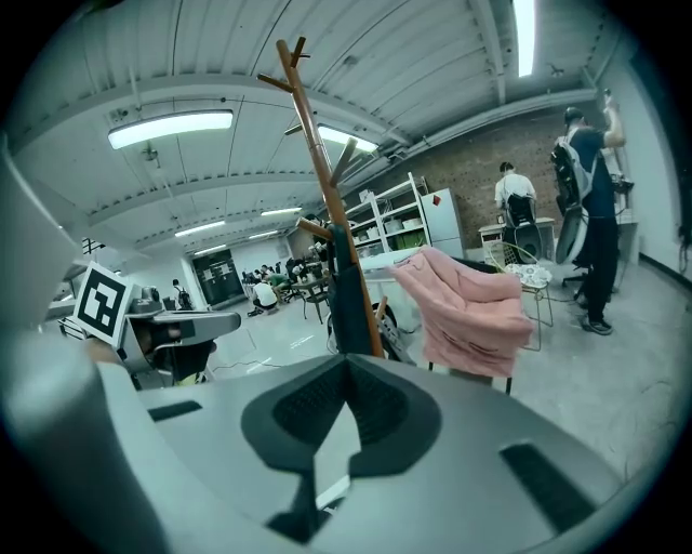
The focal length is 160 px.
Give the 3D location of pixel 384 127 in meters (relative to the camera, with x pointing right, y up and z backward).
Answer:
(0.545, 2.232, -1.961)

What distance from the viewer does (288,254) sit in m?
5.46

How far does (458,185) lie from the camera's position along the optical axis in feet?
8.00

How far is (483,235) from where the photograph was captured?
6.799 feet

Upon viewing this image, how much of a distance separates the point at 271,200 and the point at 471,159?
179.23 inches

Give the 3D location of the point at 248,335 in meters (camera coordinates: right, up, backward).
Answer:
(-1.807, -1.123, -2.564)

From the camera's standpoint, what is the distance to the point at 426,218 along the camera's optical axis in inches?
100.92

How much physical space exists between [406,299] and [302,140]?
104.18 inches

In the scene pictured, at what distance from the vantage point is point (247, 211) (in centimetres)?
395.5

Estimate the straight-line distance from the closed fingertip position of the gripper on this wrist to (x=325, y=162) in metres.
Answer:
0.30

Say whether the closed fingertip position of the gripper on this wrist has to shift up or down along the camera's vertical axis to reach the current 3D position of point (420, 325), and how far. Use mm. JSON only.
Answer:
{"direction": "down", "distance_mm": 481}

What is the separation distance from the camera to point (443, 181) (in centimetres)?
259.3

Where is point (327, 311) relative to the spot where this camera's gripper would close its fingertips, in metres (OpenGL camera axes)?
(-0.353, -0.575, -2.572)

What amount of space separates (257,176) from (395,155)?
261.4 centimetres

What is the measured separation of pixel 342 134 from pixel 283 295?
12.305 ft

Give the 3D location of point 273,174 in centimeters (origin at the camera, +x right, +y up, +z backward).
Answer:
(-145.2, 190.3, -269.6)

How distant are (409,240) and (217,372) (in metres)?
3.86

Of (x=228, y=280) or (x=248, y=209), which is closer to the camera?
(x=248, y=209)

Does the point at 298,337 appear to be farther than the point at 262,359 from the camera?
Yes

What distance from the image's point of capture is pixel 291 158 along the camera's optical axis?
2428 millimetres

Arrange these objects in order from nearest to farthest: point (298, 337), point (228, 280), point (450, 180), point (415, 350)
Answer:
point (415, 350) < point (298, 337) < point (450, 180) < point (228, 280)

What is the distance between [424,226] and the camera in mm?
2602

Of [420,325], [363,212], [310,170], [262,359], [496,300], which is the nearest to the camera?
[496,300]

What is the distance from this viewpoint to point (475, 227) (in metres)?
2.50

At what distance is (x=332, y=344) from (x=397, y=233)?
7.680 feet

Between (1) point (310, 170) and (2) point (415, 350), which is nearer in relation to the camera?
(2) point (415, 350)

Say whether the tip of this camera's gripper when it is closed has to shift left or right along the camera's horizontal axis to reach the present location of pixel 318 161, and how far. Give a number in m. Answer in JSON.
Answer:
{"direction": "left", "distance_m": 0.049}
